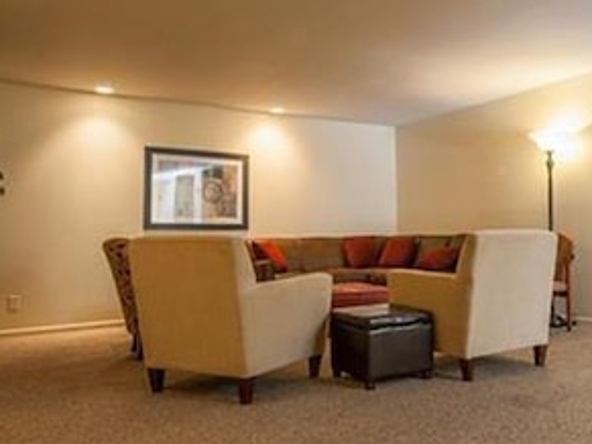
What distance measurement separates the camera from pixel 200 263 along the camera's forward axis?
123 inches

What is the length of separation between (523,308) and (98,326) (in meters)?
4.28

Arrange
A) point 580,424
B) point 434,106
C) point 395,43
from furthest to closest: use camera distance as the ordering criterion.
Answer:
point 434,106 → point 395,43 → point 580,424

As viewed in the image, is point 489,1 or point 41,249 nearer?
point 489,1

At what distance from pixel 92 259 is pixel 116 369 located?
2299 mm

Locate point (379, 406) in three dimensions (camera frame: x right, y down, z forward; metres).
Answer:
(0.42, 0.90, 2.90)

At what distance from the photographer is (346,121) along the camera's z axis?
7499mm

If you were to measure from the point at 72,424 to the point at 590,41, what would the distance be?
4121 millimetres

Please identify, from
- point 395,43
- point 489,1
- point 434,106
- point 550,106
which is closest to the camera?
point 489,1

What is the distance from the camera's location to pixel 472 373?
132 inches

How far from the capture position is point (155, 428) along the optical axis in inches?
111

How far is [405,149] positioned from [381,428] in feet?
17.8

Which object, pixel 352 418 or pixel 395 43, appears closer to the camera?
pixel 352 418

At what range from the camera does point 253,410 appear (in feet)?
9.84

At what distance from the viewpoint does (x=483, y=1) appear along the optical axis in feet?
11.7

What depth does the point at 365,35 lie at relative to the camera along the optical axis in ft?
14.3

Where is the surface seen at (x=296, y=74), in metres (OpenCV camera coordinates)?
(0.04, -1.32, 5.45)

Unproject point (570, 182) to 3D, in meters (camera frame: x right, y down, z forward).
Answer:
(2.55, -0.37, 5.17)

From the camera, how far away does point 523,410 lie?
2.66 m

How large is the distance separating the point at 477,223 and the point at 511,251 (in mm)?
3175

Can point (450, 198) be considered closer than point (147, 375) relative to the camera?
No

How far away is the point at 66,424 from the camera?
299cm

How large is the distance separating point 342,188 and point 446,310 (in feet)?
13.8
